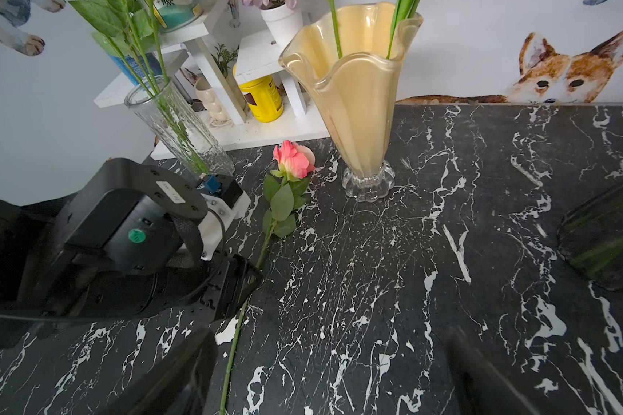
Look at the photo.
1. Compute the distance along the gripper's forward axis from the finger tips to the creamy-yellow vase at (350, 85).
202 mm
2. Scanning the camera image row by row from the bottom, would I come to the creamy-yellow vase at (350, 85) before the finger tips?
no
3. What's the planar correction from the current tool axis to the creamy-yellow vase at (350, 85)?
right 16 mm, up 74 mm
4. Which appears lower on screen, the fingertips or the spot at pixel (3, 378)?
the spot at pixel (3, 378)
